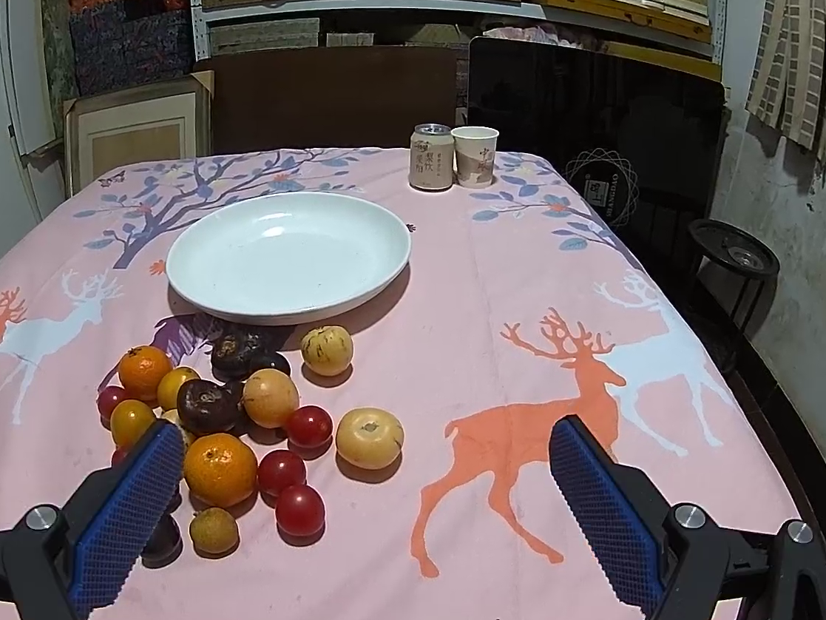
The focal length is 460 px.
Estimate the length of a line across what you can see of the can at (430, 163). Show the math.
Real size: about 10.0 cm
Edges: (430, 190), (432, 123)
Size in the image = sqrt((432 - 430)^2 + (190 - 123)^2) = 67 px
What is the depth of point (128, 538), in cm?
7.4
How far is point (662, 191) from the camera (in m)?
1.392
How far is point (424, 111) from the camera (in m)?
1.423
